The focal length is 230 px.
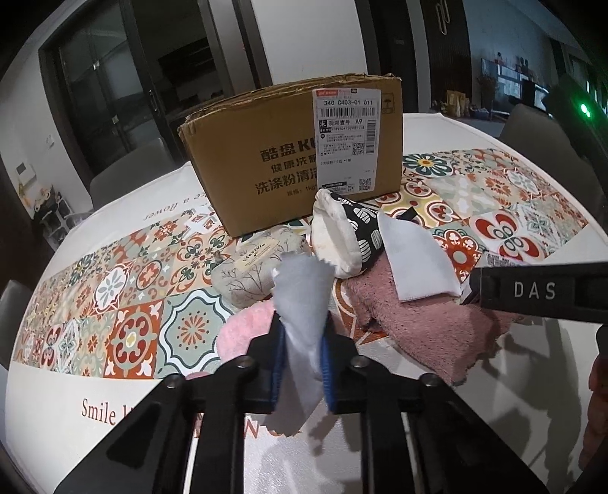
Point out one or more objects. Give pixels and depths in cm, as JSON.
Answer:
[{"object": "white cloth", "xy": [300, 300], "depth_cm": 10.2}, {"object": "spotted mitt", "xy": [342, 236], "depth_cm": 17.8}, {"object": "pink towel", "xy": [418, 326], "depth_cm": 14.8}, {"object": "cardboard box", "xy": [288, 151], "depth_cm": 21.6}, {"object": "beige pouch", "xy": [247, 274], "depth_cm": 20.1}, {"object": "white square", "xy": [416, 262], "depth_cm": 17.0}]

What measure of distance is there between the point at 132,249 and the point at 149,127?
9.354 feet

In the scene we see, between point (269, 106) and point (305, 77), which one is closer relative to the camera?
point (269, 106)

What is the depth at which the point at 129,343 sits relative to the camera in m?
0.198

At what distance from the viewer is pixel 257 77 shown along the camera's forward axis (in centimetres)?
103.1

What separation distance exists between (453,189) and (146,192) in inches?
27.25

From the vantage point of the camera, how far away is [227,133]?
7.36 inches

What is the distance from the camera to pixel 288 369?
0.092 m

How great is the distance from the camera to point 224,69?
110.4 centimetres

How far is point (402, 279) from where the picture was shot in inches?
6.38

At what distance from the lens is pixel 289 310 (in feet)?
0.331

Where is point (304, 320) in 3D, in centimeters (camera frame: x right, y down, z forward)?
(0.1, 2.7, 9.8)

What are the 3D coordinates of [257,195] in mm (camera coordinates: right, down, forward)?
(-48, -68, 243)

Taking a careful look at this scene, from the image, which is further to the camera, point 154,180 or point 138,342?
point 154,180

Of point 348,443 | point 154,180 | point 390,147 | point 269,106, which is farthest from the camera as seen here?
point 154,180

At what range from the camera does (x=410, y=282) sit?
161mm

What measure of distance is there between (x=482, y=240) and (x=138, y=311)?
0.410 metres

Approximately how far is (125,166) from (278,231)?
698 millimetres
